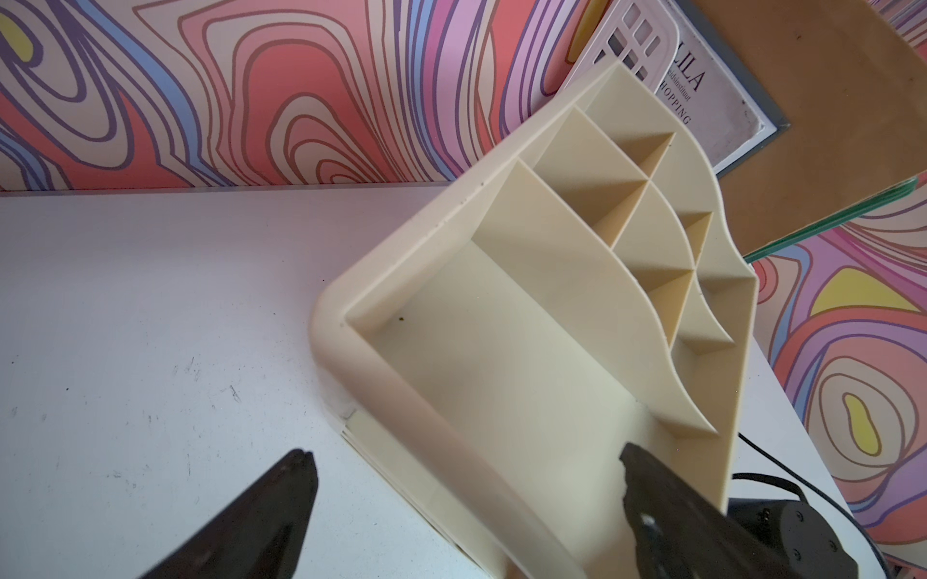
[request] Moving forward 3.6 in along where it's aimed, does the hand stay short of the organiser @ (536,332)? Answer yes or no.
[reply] no
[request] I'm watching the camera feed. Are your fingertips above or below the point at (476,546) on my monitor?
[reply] above
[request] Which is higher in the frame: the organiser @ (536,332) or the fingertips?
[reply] the organiser @ (536,332)
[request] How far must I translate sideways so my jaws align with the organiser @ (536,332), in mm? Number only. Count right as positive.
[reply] +35
